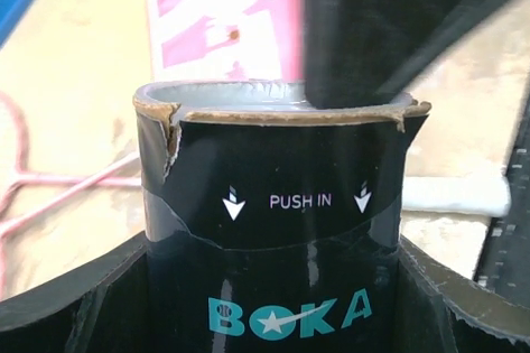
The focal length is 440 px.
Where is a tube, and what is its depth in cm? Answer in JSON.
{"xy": [271, 177], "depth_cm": 8.1}
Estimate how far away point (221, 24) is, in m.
0.393
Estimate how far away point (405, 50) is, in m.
0.081
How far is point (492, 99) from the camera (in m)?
0.373
